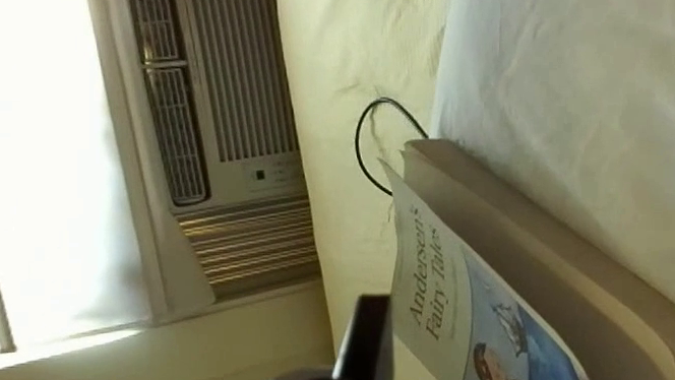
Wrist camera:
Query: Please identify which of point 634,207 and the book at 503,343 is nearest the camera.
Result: point 634,207
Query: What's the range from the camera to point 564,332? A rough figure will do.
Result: 30 centimetres
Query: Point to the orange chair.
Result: not in view
